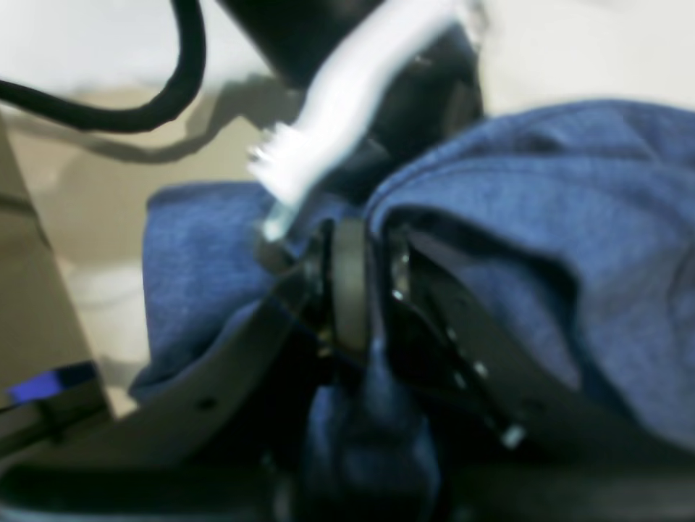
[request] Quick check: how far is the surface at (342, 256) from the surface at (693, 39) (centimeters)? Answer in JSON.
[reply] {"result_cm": 19.9}
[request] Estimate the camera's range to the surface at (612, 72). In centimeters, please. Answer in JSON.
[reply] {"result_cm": 16.6}
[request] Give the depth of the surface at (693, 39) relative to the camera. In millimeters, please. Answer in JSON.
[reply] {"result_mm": 163}
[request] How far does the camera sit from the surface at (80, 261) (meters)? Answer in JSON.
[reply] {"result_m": 0.214}
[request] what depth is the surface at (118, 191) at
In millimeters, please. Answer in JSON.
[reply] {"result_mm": 209}
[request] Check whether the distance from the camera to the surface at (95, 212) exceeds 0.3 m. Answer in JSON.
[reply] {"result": false}
